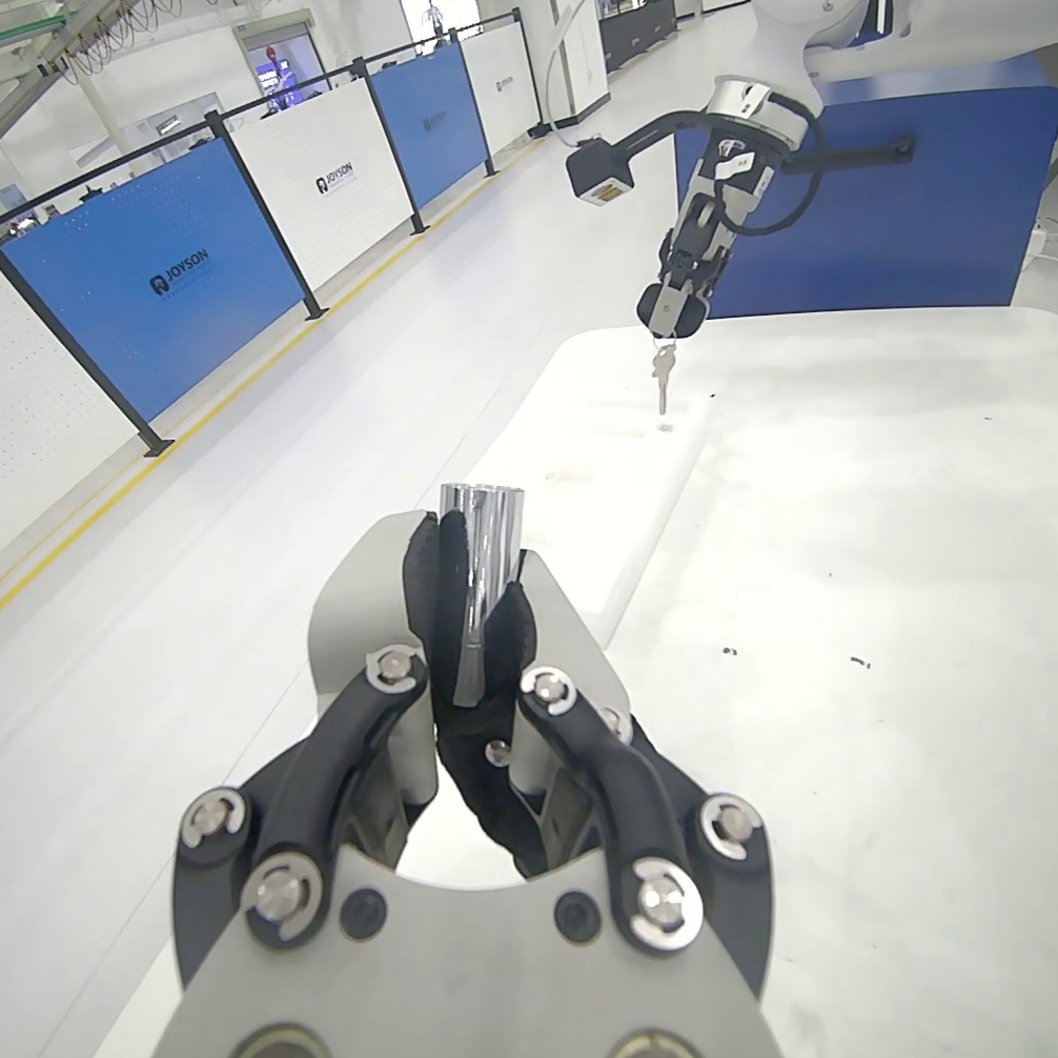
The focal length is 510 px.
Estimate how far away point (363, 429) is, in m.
2.112
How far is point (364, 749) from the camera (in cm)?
8.0
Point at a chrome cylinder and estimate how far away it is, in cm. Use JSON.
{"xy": [490, 511], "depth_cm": 12.1}
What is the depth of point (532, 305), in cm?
240.8
